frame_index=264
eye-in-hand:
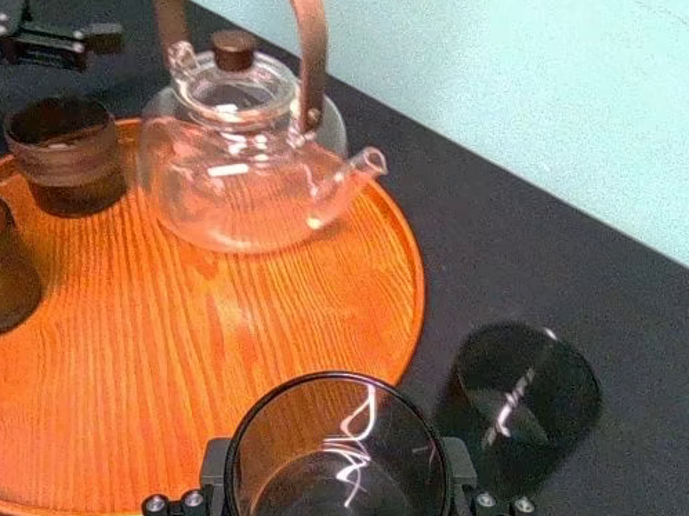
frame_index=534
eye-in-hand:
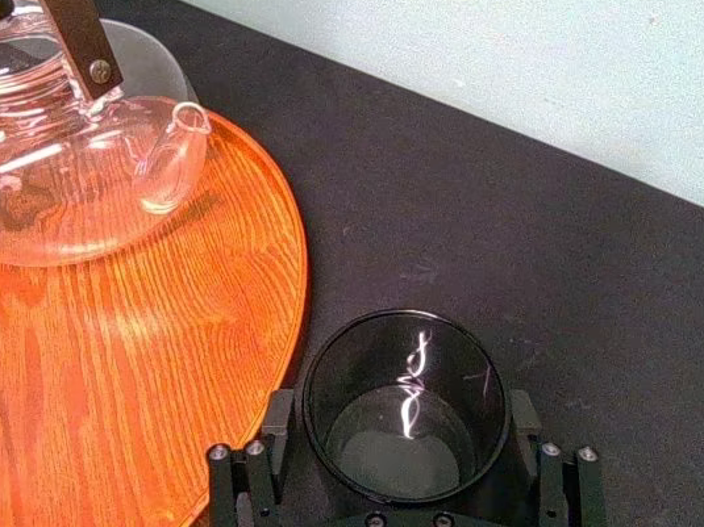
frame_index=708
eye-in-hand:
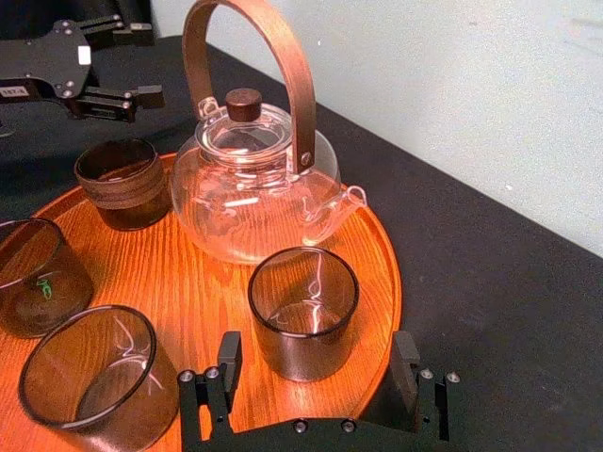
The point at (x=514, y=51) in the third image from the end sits 16.6 in from the camera.
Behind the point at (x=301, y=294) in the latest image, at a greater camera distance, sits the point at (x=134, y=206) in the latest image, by 2.0 in.
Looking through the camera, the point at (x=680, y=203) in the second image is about 11.5 in away.
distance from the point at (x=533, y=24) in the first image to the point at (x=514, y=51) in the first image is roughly 1.0 in
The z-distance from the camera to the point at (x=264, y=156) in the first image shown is 12.7 in.
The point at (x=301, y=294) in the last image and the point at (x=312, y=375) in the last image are 2.4 in apart.
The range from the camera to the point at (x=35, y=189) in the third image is 15.6 in.
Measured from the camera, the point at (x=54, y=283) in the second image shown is 10.6 in away.
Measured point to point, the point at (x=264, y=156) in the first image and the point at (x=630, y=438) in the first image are 10.0 in apart.
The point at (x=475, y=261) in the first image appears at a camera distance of 15.0 in.
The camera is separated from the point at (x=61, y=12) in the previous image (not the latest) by 7.6 in.
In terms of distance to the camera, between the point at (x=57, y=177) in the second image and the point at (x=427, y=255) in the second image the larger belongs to the point at (x=427, y=255) in the second image.
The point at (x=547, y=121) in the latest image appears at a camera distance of 11.8 in.
